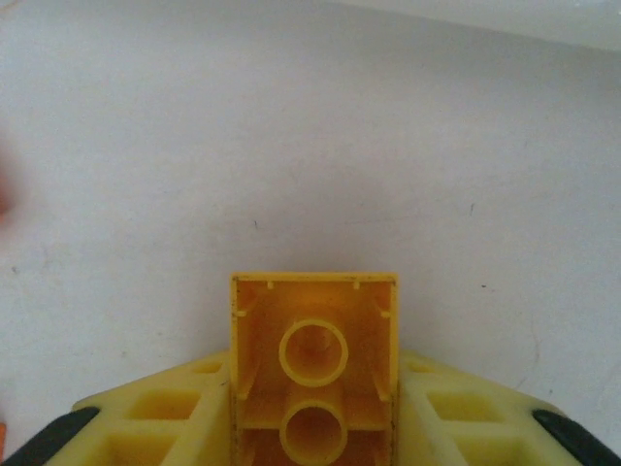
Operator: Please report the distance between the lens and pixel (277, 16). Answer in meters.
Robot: Around 0.092 meters.
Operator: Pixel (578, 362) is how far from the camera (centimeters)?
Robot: It's roughly 9.1 centimeters from the lens.
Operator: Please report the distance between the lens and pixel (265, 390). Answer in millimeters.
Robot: Pixel (265, 390) sits about 82 millimeters away.
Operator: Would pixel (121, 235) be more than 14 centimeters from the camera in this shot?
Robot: no
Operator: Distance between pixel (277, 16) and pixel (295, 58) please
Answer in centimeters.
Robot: roughly 1.1 centimeters
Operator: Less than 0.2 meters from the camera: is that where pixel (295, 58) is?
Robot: yes
